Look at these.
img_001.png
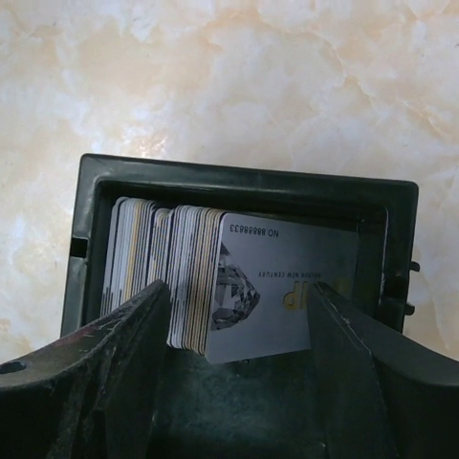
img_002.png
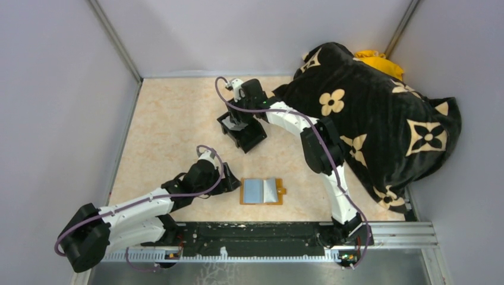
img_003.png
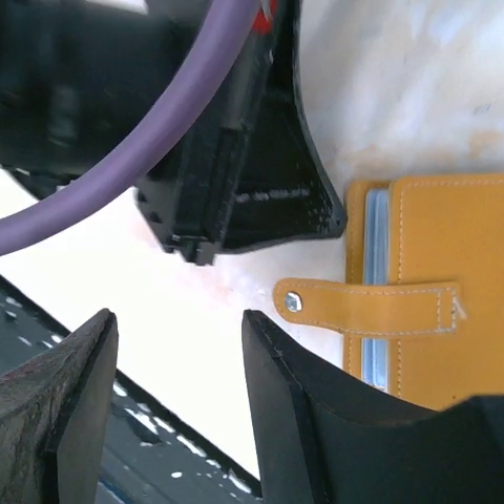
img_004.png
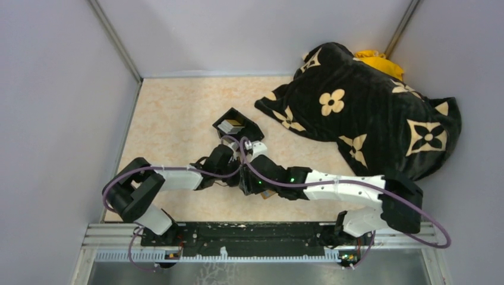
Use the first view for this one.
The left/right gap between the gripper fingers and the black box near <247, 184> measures 0.3cm to the right.
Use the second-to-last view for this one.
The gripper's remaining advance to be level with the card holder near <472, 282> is 2.7cm.
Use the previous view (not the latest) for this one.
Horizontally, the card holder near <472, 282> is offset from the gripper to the right.
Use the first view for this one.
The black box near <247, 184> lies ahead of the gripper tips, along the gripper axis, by 2.4cm.
